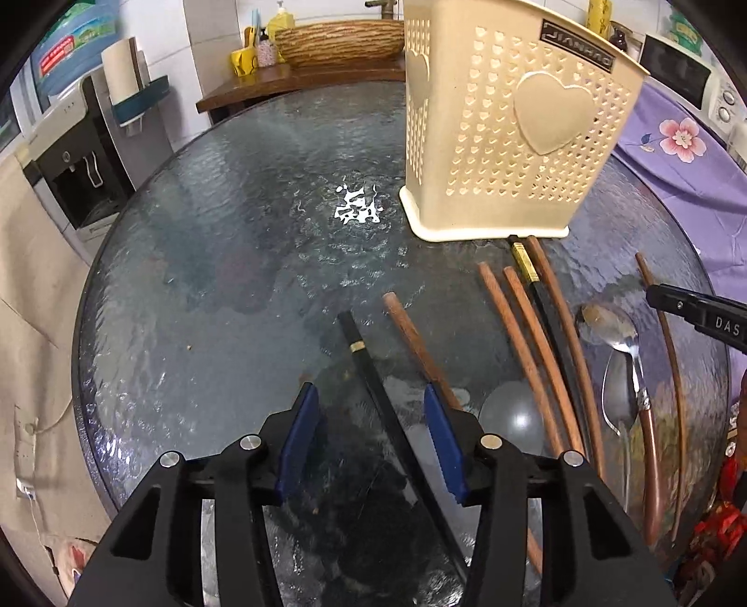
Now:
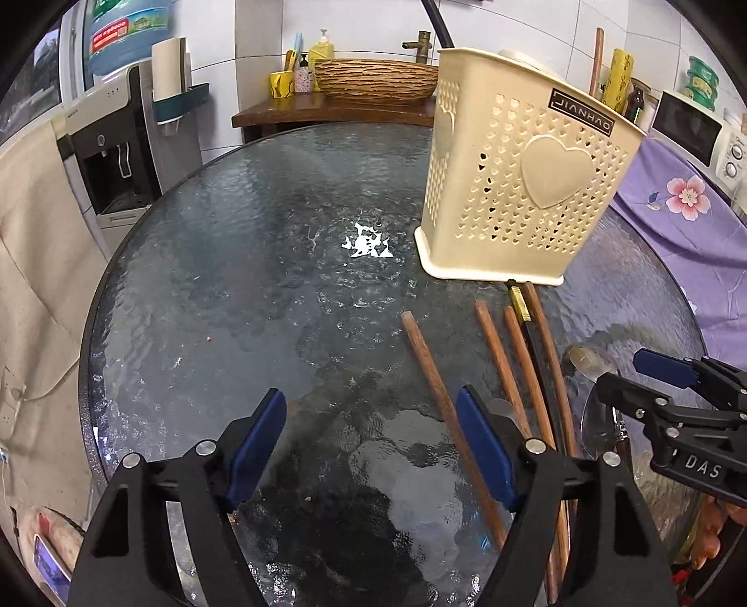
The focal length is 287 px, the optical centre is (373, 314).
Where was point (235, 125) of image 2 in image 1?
[200, 110]
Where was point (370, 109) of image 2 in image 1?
[339, 71]
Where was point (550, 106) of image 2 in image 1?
[541, 39]
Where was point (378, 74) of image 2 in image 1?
[342, 35]
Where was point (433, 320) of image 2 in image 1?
[431, 290]
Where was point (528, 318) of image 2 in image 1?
[535, 277]
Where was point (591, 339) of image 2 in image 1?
[603, 294]
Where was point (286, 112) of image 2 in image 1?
[252, 87]
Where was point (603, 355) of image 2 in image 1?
[617, 311]
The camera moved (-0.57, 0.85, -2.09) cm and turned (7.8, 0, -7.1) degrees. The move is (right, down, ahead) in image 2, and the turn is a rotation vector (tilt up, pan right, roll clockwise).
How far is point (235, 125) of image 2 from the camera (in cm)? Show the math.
Same point in image 1: (200, 110)
Lens distortion: too large to triangulate
Depth ~ 61.5 cm
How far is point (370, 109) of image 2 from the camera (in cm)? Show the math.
Same point in image 1: (339, 71)
Lens distortion: too large to triangulate
Depth ~ 60.6 cm
